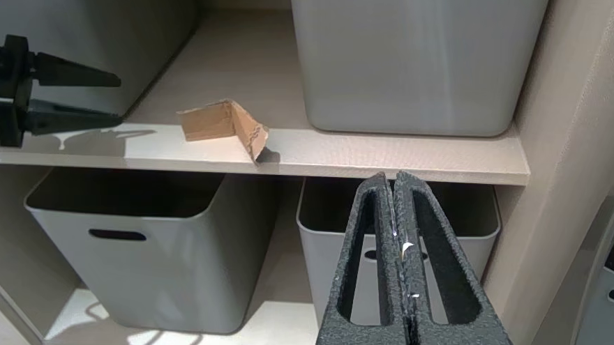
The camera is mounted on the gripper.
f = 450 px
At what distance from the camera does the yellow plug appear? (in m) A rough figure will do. I can't answer that: there isn't a yellow plug in the photo.
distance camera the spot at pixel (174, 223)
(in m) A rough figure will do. 0.60 m
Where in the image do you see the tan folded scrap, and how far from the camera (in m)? (224, 127), 0.54 m
